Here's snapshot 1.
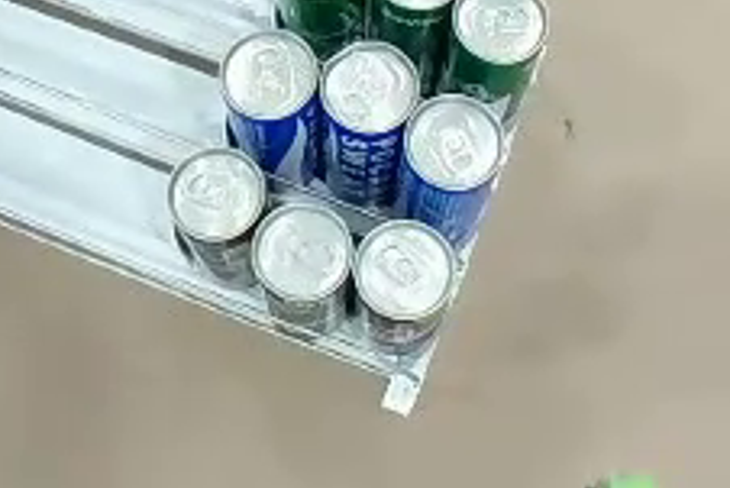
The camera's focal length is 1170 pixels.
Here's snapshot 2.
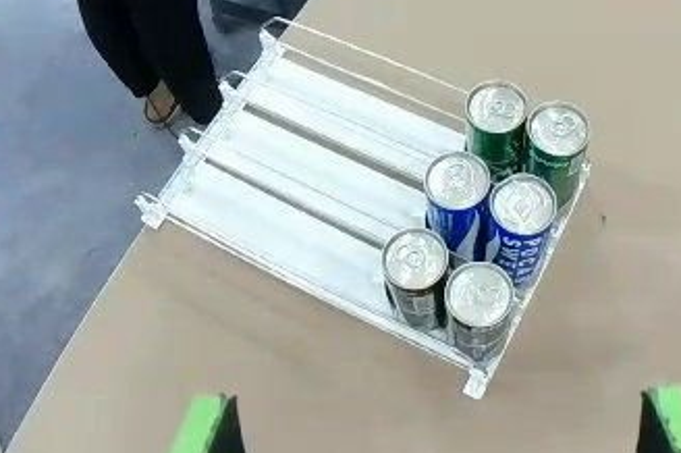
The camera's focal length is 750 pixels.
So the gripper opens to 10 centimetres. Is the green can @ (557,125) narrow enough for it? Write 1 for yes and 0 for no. 1
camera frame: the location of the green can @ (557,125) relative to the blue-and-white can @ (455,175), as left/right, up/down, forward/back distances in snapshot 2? 8.3 centimetres to the right, 4.0 centimetres up, 1.9 centimetres forward.
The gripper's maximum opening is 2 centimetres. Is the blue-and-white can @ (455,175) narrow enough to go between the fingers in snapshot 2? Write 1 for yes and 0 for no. 0
